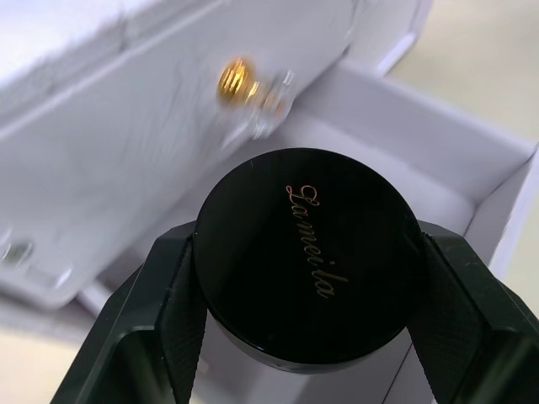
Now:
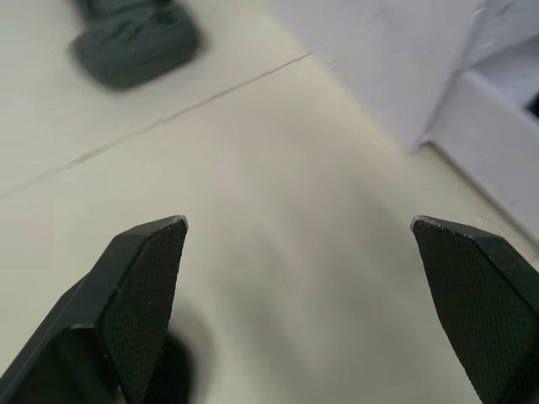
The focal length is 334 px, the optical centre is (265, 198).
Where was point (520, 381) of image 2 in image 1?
on the gripper
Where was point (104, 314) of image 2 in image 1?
on the gripper
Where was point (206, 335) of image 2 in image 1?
out of view
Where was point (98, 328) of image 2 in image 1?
on the gripper
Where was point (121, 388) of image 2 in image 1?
on the gripper
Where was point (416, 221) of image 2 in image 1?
on the gripper
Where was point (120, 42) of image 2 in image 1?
out of view
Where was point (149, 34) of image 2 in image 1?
out of view
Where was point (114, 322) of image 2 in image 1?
on the gripper
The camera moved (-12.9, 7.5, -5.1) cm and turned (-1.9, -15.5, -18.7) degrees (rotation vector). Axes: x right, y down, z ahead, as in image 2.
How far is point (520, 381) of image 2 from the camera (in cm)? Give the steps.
Same point in image 1: it moves with the camera, so can't triangulate
Estimated depth ~ 5.8 cm
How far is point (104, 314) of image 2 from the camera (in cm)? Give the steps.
Same point in image 1: it moves with the camera, so can't triangulate
Estimated depth ~ 5.6 cm
